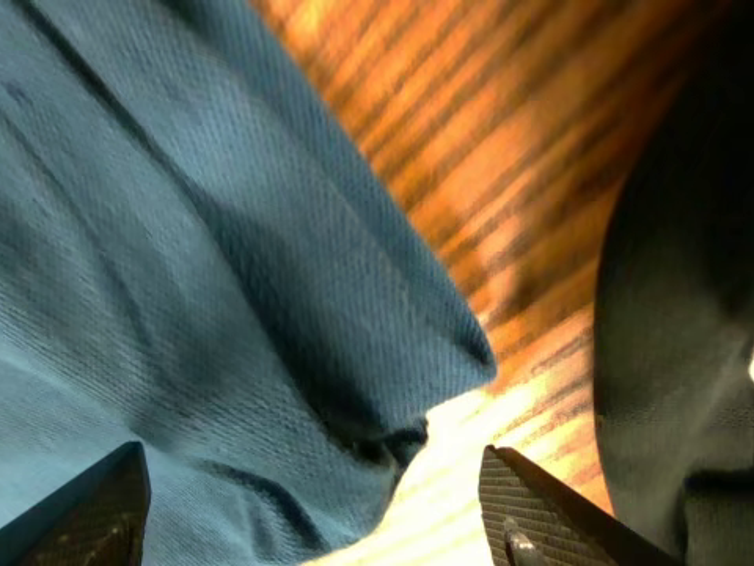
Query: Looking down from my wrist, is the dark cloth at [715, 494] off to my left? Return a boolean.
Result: false
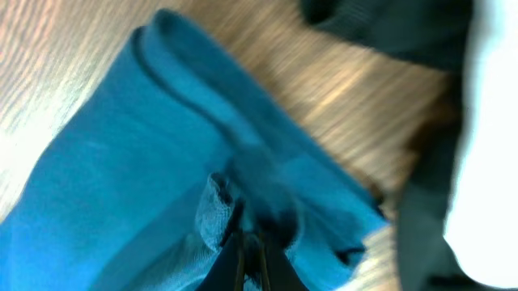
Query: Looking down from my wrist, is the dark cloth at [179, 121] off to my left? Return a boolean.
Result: true
